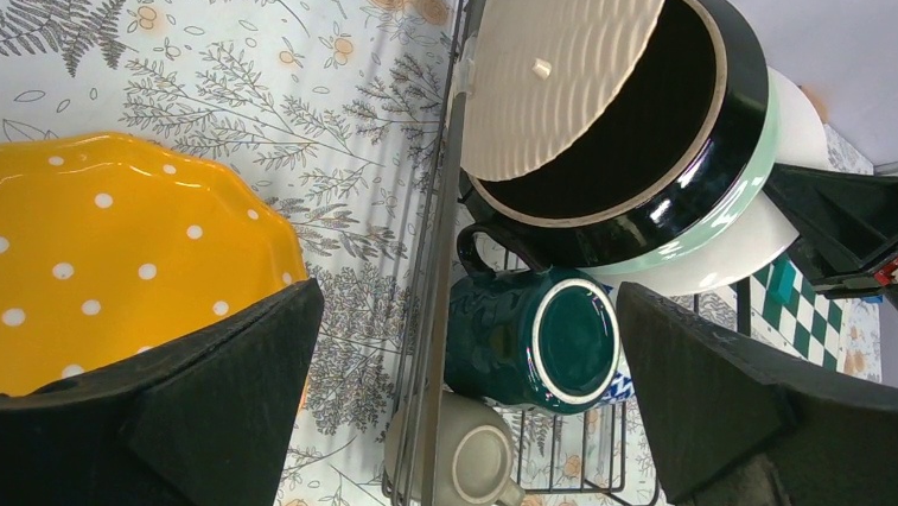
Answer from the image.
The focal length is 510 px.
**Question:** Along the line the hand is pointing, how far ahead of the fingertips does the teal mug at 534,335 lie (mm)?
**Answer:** 48 millimetres

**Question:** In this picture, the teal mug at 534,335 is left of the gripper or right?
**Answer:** right

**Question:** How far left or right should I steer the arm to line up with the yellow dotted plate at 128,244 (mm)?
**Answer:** left 175 millimetres

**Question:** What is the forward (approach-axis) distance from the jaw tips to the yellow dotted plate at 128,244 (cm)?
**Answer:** 8.0 centimetres

